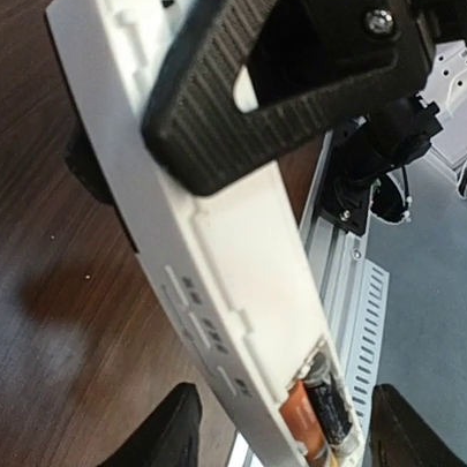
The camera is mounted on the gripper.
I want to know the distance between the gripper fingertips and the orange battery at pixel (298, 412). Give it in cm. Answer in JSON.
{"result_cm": 1.1}
